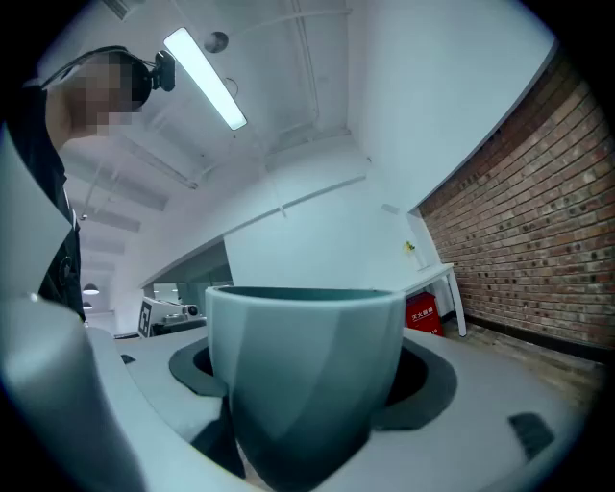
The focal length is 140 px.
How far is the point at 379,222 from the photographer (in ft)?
5.571

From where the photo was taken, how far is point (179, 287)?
9.604 ft

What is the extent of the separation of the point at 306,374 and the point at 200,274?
3.311m

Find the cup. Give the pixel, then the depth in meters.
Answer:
(306, 370), 0.052 meters

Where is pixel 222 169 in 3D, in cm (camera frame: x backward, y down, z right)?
(-227.7, -146.6, -159.0)

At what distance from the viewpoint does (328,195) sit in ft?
6.163

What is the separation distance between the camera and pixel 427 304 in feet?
3.553

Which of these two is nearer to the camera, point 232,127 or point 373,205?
point 232,127

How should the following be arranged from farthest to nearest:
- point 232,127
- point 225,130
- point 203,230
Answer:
1. point 203,230
2. point 225,130
3. point 232,127

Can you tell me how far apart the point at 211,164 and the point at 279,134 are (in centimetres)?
132.8

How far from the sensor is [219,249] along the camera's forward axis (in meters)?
2.434

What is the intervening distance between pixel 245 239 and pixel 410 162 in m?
2.207

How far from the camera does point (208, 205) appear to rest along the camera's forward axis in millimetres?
2217

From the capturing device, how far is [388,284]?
156.6cm

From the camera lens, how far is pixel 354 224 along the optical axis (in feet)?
5.757

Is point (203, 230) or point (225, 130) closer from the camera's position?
point (225, 130)

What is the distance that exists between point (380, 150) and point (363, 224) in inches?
37.40

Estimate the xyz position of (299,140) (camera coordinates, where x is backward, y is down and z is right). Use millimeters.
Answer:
(-2013, -1726, -139)
